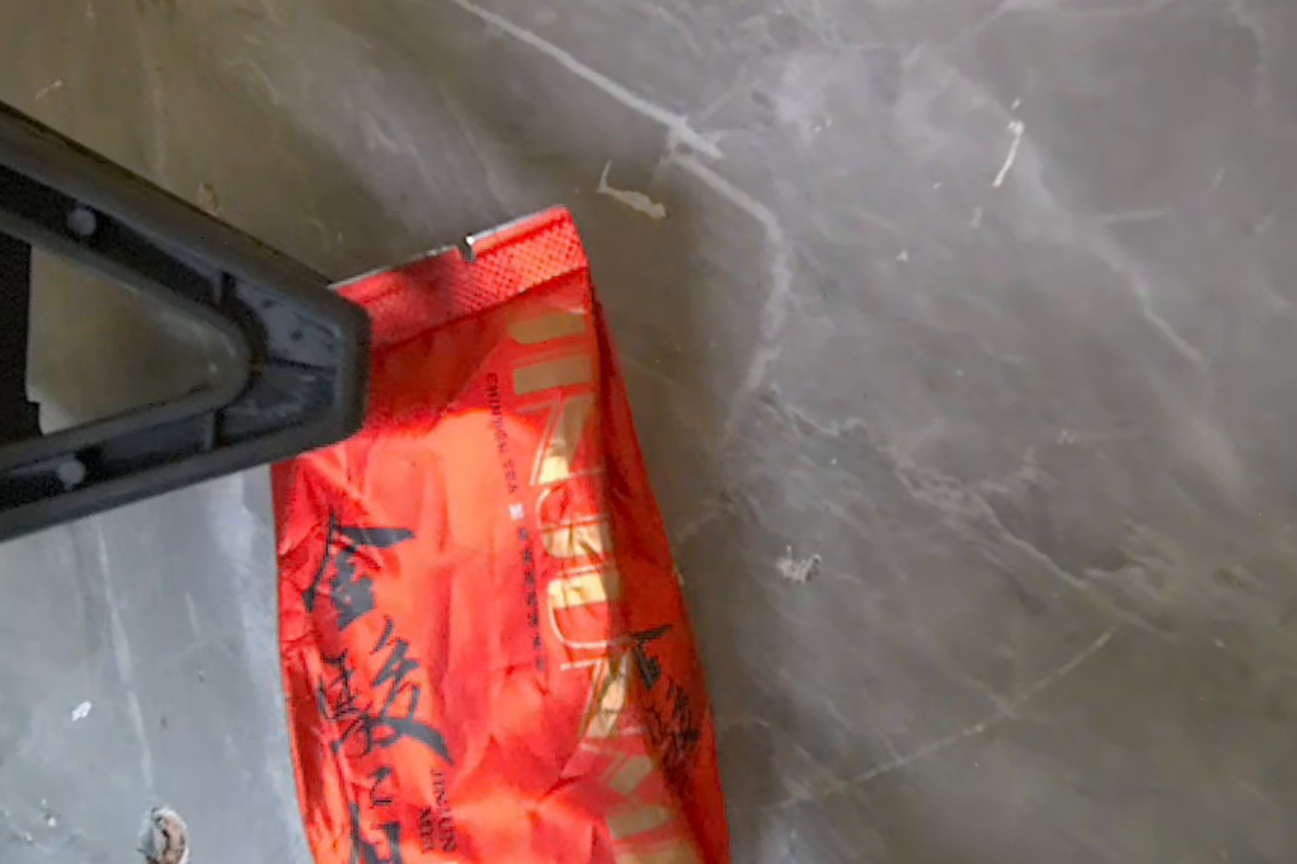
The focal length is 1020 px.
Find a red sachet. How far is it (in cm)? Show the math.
Location: (482, 614)
Endpoints: (284, 670), (685, 613)
Size in the image = √((685 - 284)² + (670 - 613)²) = 405 px
Real size ≈ 5.7 cm
Distance = focal length · real size / size in the image = 1020 · 5.7 / 405 = 14.4 cm
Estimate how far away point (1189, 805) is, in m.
0.131
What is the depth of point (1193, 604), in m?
0.134
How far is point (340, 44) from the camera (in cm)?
18.6
